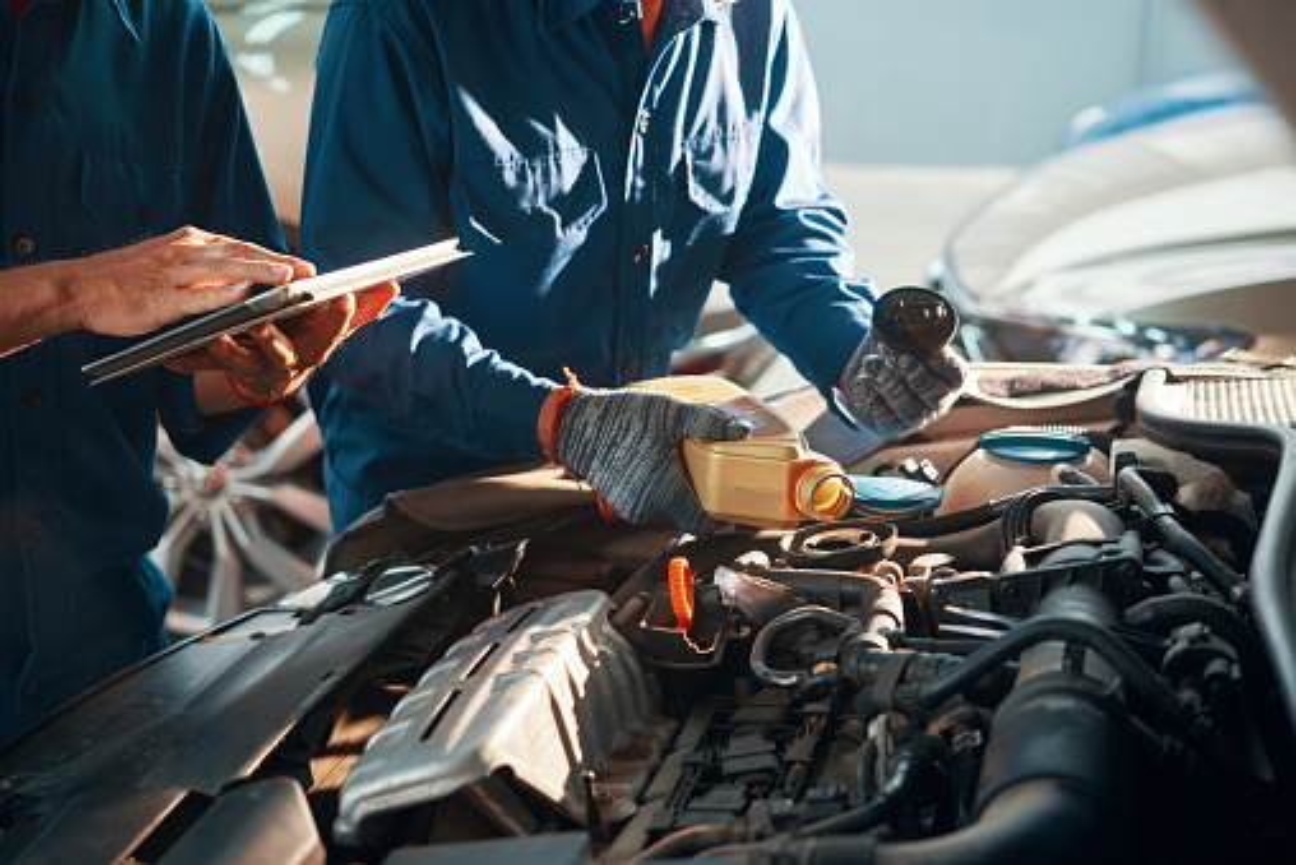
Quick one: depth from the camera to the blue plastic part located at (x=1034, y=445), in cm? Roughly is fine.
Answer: 170 centimeters.
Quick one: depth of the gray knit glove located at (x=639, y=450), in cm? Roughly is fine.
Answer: 162 centimeters.
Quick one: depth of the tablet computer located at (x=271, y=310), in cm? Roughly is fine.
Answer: 143 centimeters.
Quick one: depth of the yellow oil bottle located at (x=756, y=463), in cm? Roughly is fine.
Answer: 156 centimeters.
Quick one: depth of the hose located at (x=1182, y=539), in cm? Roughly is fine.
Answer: 144 centimeters.
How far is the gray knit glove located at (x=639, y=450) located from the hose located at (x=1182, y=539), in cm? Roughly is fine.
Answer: 41 centimeters.
